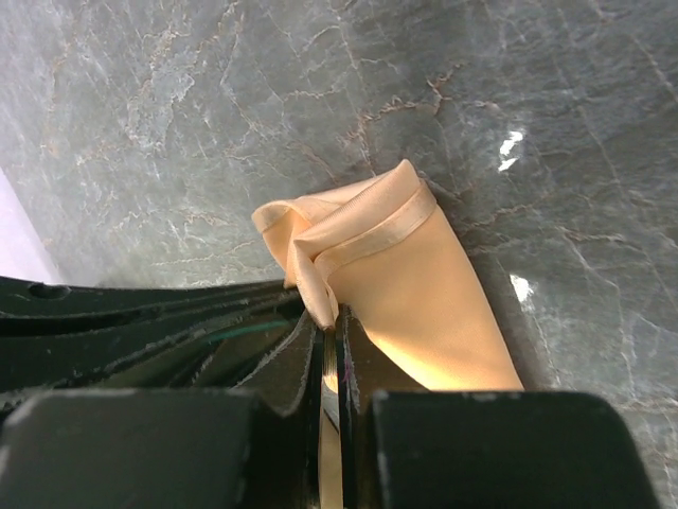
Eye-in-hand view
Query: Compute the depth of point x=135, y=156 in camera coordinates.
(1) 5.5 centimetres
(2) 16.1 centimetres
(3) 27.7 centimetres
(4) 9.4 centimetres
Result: (3) 27.7 centimetres
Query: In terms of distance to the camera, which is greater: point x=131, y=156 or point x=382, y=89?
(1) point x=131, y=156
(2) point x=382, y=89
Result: (1) point x=131, y=156
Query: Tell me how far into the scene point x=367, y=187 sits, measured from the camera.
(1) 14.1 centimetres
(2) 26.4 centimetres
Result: (1) 14.1 centimetres
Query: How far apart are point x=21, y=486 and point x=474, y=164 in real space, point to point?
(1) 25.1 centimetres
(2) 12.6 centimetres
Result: (2) 12.6 centimetres
